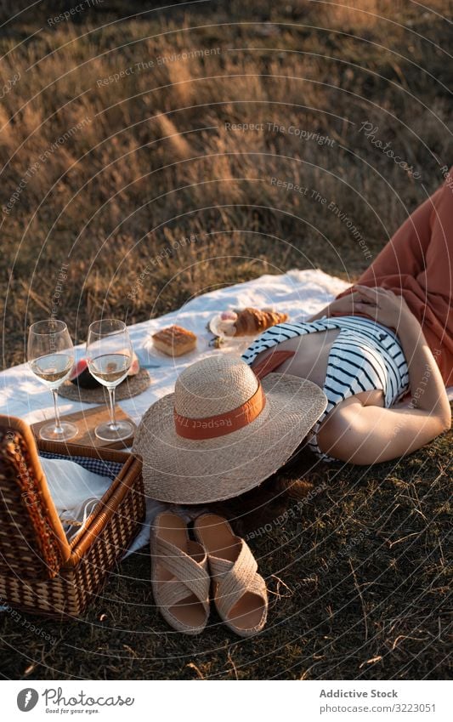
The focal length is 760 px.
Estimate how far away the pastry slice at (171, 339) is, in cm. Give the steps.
Edges: (151, 339), (197, 339)
Physical size ≈ 20.8 cm
Size in the image = 197 - 151 = 46 px
Depth = focal length × physical size / size in the image = 760 × 20.8 / 46 = 343.7 cm
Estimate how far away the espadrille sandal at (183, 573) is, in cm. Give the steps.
Edges: (177, 513), (181, 632)
Physical size ≈ 33.9 cm
Size in the image = √((181 - 177)² + (632 - 513)²) = 119 px
Depth = focal length × physical size / size in the image = 760 × 33.9 / 119 = 216.5 cm
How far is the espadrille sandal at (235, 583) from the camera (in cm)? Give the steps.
Edges: (213, 514), (248, 637)
Physical size ≈ 36.5 cm
Size in the image = √((248 - 213)² + (637 - 514)²) = 128 px
Depth = focal length × physical size / size in the image = 760 × 36.5 / 128 = 216.7 cm
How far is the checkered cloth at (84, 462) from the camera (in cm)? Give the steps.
Edges: (41, 457), (119, 472)
Physical size ≈ 26.5 cm
Size in the image = √((119 - 41)² + (472 - 457)²) = 79 px
Depth = focal length × physical size / size in the image = 760 × 26.5 / 79 = 254.9 cm
